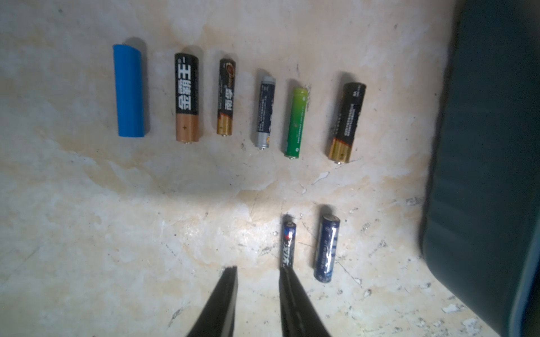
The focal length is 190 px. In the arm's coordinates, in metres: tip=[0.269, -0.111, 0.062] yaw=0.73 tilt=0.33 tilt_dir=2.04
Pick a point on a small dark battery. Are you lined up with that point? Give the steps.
Small dark battery: pixel (289, 226)
Going straight down, the gripper lands at: (258, 228)
Offset right in the picture ≈ 0.023 m
Offset up in the picture ≈ 0.005 m
Picture right, in the arm's axes = (cos(yaw), sin(yaw)) = (cos(0.73), sin(0.73)) = (0.745, 0.667)
Picture up, in the arm's axes = (-sin(yaw), cos(yaw)) = (-0.667, 0.745)
Move = offset right × picture right + offset up × picture up = 0.023 × (0.745, 0.667) + 0.005 × (-0.667, 0.745) = (0.014, 0.019) m
Target = tip + move = (0.269, -0.111) + (0.014, 0.019) = (0.283, -0.092) m
Distance to move = √(0.014² + 0.019²) = 0.024 m
Lined up (within 0.02 m)? 0.024 ≥ 0.02, so no
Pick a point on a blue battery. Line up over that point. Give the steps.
Blue battery: pixel (128, 74)
Going straight down, the gripper lands at: (258, 228)
Offset right in the picture ≈ -0.075 m
Offset up in the picture ≈ 0.099 m
Picture right, in the arm's axes = (cos(yaw), sin(yaw)) = (cos(0.73), sin(0.73)) = (0.745, 0.667)
Picture up, in the arm's axes = (-sin(yaw), cos(yaw)) = (-0.667, 0.745)
Move = offset right × picture right + offset up × picture up = -0.075 × (0.745, 0.667) + 0.099 × (-0.667, 0.745) = (-0.122, 0.024) m
Target = tip + move = (0.269, -0.111) + (-0.122, 0.024) = (0.147, -0.087) m
Distance to move = √((-0.122)² + 0.024²) = 0.124 m
Already lined up (within 0.02 m)? 0.124 ≥ 0.02, so no
